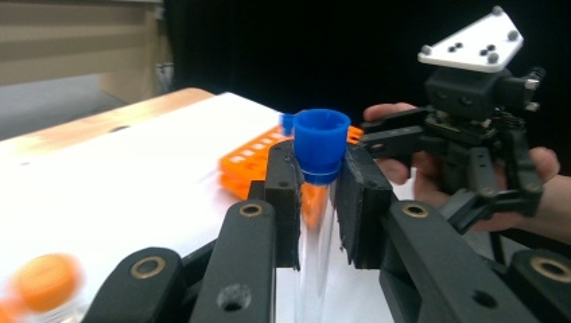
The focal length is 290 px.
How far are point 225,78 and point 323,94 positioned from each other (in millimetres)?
585

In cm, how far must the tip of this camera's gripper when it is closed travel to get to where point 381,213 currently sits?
3.8

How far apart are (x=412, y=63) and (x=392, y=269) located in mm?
1006

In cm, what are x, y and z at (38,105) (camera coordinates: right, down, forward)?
(-144.8, -32.8, 170.0)

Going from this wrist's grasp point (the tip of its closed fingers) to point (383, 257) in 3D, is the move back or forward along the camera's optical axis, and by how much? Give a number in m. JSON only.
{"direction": "back", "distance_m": 0.031}

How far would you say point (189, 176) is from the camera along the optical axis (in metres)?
0.38

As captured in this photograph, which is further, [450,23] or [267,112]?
[450,23]

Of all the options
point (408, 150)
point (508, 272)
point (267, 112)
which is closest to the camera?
point (508, 272)

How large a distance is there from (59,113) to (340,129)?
207.6 cm

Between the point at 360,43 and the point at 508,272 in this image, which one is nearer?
the point at 508,272

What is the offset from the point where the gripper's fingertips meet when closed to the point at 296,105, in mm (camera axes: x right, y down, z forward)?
(41, -245, 1158)

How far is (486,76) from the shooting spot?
7.10 inches

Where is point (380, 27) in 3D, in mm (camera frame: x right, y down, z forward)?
(314, -443, 960)

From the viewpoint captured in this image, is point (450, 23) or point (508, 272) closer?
point (508, 272)

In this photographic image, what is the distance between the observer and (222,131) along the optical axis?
501 mm

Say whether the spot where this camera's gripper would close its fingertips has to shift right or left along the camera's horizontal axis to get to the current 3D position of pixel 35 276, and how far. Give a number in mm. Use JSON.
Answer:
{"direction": "left", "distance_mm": 108}

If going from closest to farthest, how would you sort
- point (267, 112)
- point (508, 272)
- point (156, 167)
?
point (508, 272) < point (156, 167) < point (267, 112)

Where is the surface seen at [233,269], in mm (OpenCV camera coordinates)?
(-10, 20, 55)

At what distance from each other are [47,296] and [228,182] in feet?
0.80

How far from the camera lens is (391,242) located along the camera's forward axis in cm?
7.5

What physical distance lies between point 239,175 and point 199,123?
0.716 feet

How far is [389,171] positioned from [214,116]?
383 millimetres

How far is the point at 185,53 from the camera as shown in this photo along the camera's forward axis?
54.75 inches

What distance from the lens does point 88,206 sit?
31.1 centimetres

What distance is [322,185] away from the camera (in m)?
0.10

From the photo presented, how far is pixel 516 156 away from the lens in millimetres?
181

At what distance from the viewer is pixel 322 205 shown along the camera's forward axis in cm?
10.1
